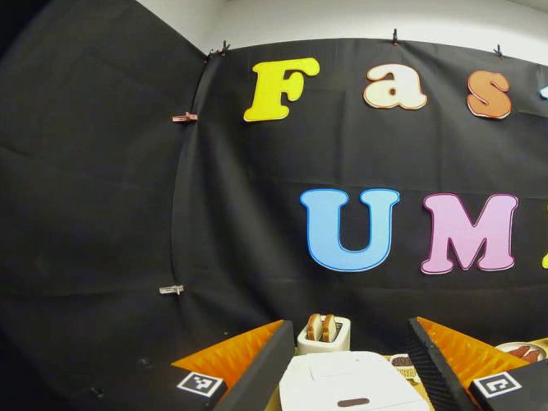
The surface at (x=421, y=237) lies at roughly 29.2 inches from the camera.
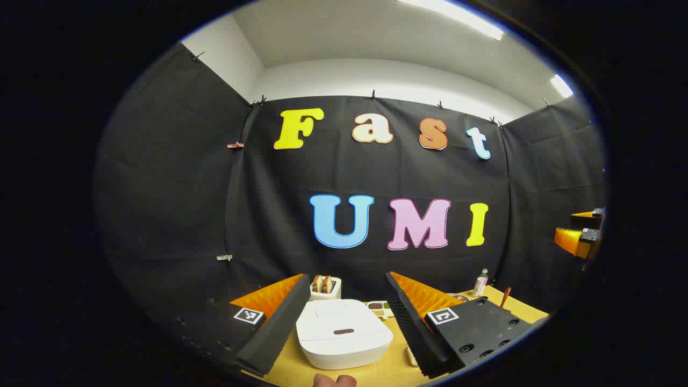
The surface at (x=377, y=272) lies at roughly 32.1 inches from the camera.
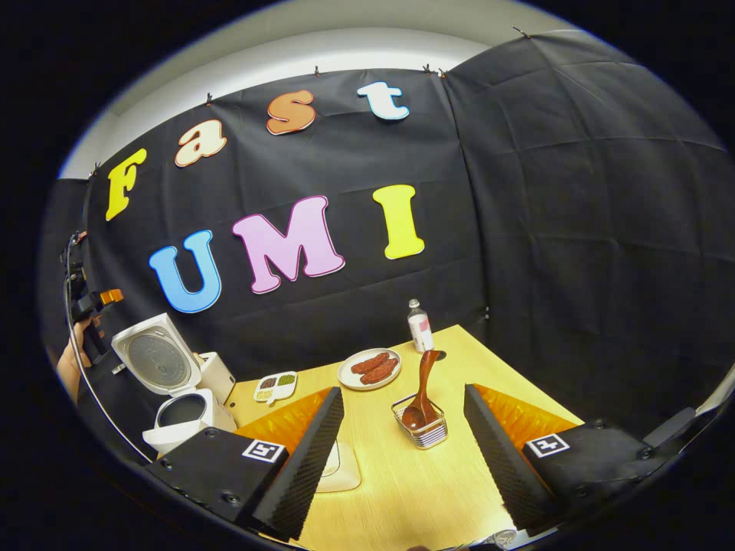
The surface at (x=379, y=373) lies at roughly 26.0 inches from the camera.
